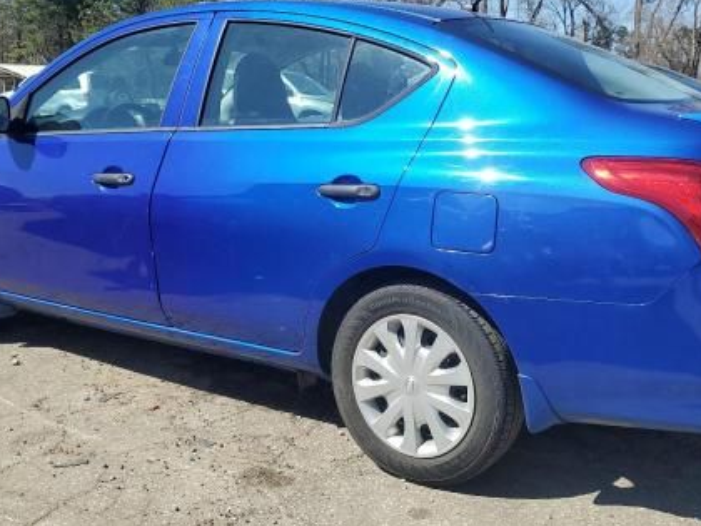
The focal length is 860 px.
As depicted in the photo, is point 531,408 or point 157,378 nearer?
point 531,408

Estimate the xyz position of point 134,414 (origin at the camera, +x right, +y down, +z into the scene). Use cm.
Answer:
(-89, 63, 359)

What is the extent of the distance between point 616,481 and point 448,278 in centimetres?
99

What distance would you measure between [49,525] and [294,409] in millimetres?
1177

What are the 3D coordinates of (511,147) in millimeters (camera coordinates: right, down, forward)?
(494, -353, 2616)

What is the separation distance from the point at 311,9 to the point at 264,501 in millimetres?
1818

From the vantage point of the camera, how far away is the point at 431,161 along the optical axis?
2.72 meters

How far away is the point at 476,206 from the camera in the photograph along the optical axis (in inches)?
103

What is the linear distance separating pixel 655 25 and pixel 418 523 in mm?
55049

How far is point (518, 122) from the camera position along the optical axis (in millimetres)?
2649

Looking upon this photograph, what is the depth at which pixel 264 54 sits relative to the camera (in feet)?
11.0

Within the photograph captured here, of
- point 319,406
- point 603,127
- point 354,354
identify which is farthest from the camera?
point 319,406

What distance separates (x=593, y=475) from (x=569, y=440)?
0.29 m

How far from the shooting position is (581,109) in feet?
8.50

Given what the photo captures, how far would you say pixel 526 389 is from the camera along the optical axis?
2653mm

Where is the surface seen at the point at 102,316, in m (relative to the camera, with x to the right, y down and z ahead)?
(-1.08, 0.23, 3.79)

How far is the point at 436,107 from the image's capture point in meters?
2.81

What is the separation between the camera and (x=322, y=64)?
3.17 m

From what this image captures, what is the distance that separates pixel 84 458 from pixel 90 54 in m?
1.84

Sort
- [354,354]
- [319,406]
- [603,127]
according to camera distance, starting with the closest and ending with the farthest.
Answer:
1. [603,127]
2. [354,354]
3. [319,406]

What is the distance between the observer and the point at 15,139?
4.04 m

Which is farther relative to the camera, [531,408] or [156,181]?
[156,181]

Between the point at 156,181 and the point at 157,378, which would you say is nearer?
the point at 156,181
